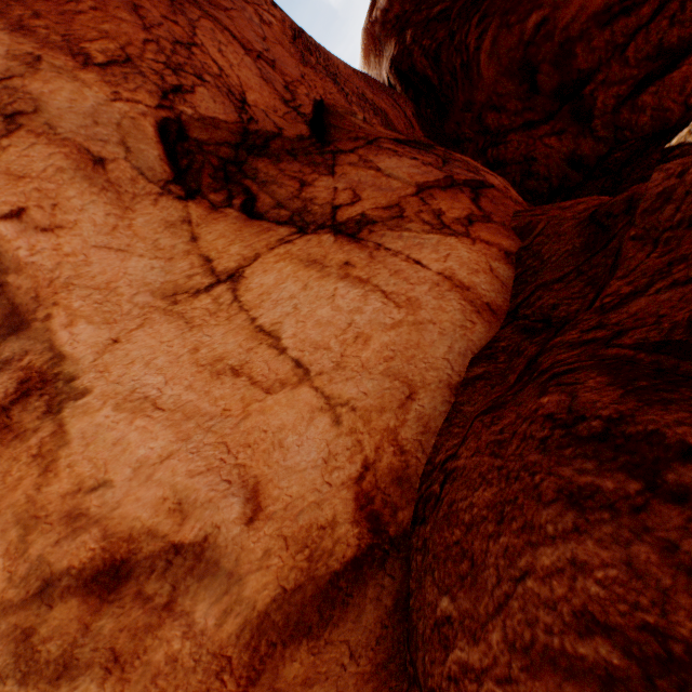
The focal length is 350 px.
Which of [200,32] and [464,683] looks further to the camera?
[200,32]

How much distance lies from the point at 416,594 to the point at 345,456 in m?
1.28

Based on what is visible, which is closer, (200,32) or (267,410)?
(267,410)

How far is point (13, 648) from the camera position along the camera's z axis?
10.2 ft

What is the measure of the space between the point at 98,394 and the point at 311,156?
4.90 m

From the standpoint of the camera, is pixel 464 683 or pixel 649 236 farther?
pixel 649 236

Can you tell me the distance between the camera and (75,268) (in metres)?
3.87

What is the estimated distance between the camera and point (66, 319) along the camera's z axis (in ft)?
11.9

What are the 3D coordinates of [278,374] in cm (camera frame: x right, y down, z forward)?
(-70, 30, 357)

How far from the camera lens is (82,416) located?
10.6ft

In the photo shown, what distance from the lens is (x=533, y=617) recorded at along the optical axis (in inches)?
64.6

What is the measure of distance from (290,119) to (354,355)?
5731 mm

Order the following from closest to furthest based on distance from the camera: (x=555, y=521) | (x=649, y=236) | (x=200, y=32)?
1. (x=555, y=521)
2. (x=649, y=236)
3. (x=200, y=32)

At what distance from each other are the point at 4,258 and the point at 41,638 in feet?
12.1

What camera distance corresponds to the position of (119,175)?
14.4 feet

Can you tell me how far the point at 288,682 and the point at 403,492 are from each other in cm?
185

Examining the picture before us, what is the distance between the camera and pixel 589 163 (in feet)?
38.0

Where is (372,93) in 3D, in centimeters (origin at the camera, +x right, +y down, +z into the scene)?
(77, -729, 999)

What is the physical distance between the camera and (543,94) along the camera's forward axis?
11.0 m

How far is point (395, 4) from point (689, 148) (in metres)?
11.3

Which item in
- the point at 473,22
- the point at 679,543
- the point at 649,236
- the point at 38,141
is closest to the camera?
the point at 679,543

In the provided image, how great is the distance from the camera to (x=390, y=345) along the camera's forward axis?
3773 mm

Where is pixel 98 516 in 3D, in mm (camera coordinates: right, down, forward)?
(-2078, 1432, 2910)
